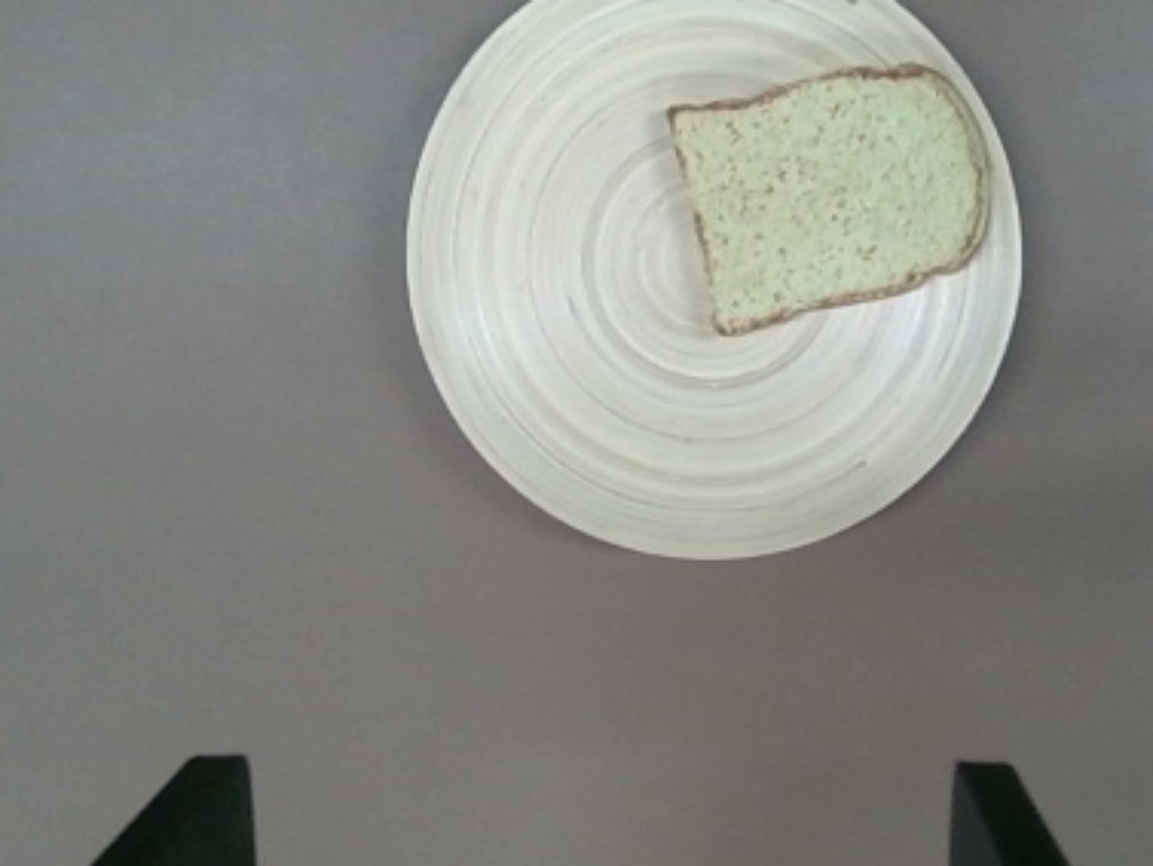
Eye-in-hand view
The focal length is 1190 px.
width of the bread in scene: 144 mm
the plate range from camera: 615 mm
